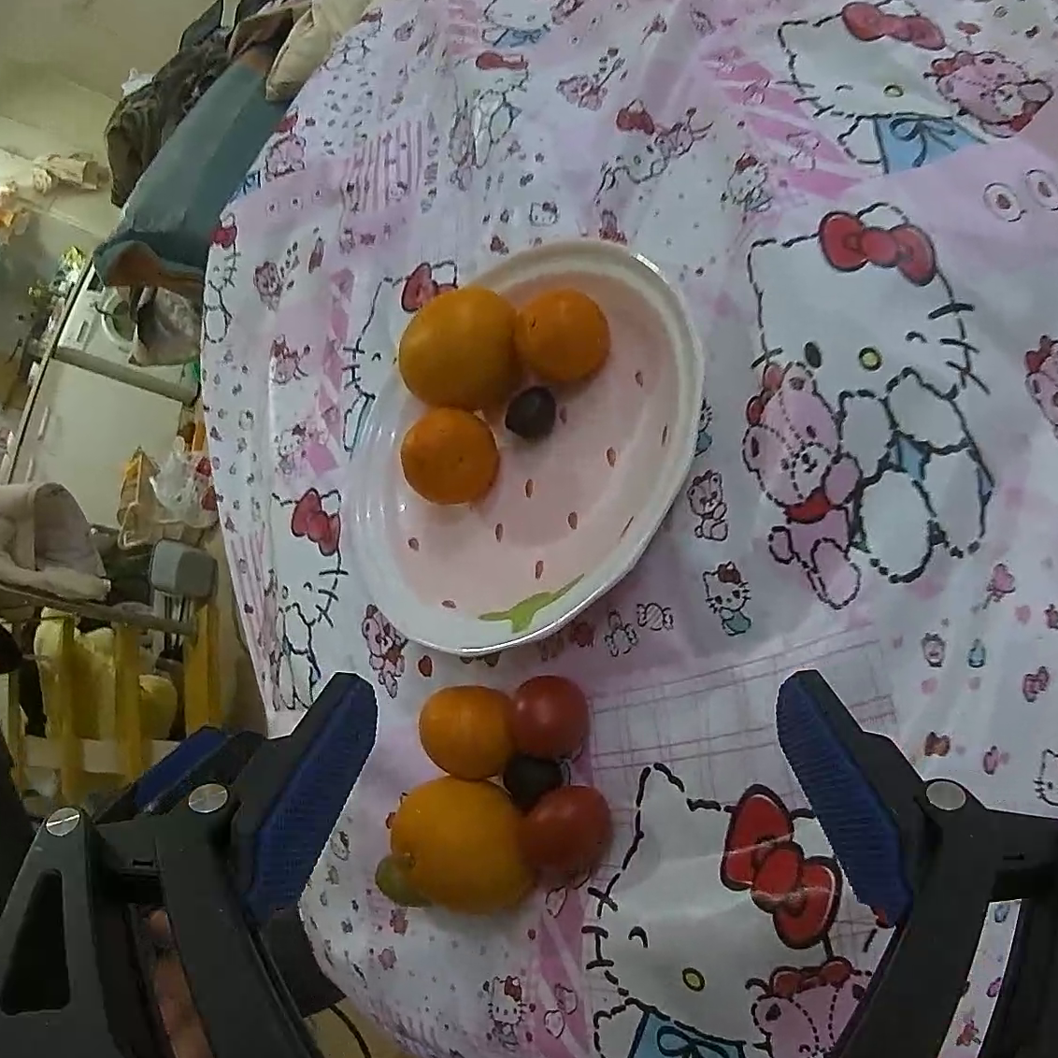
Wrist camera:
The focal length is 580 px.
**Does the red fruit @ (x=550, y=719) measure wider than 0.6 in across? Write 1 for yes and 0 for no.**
1

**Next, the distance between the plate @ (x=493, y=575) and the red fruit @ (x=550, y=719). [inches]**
3.0 in

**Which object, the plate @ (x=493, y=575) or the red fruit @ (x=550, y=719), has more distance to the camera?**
The plate

